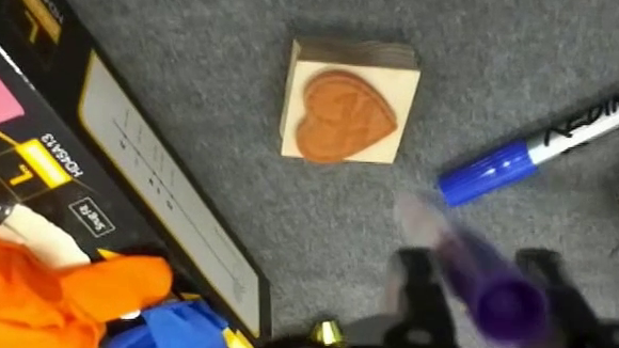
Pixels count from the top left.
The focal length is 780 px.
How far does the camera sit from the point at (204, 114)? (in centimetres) 35.9 centimetres.
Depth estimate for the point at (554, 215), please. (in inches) 16.4 inches.
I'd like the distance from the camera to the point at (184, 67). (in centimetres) 34.1 centimetres.
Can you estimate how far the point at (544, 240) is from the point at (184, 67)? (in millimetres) 221 millimetres.
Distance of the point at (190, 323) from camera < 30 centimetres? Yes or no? No.
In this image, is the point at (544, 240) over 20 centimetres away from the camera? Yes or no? Yes.
